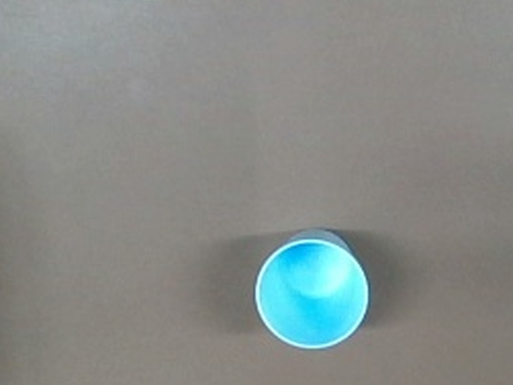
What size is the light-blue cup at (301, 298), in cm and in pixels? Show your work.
Physical span ≈ 8.3 cm
Edges: (267, 322), (357, 262)
Span in pixels = √((357 − 267)² + (322 − 262)²) = 108 px
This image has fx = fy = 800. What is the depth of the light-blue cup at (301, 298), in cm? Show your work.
Distance from the camera = focal length × physical span ÷ span in pixels = 800 × 8.3 ÷ 108 = 61.5 cm
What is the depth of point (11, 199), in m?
0.63
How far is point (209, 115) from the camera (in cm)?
61.1
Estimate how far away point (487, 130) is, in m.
0.60
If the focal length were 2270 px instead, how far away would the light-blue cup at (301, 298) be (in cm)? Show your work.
Distance from the camera = focal length × physical span ÷ span in pixels = 2270 × 8.3 ÷ 108 = 174.5 cm
